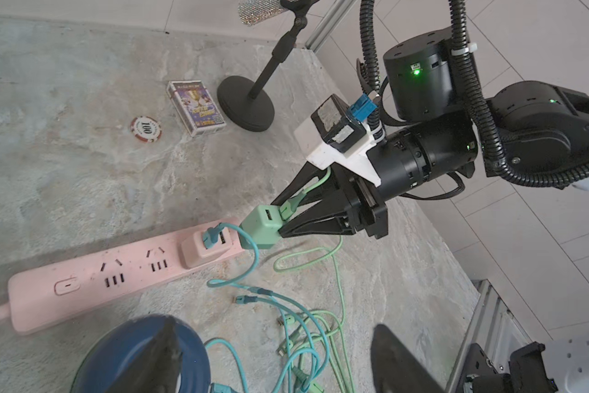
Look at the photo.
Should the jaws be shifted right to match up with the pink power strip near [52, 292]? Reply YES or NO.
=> NO.
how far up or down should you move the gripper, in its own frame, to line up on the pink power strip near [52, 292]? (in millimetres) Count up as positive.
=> -117
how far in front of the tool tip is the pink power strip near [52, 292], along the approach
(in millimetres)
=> 118
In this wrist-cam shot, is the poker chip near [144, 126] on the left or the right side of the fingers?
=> left
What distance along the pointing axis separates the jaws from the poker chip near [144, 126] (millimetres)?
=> 326
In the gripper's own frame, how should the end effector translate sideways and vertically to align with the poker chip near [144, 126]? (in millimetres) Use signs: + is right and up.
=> -178, -61
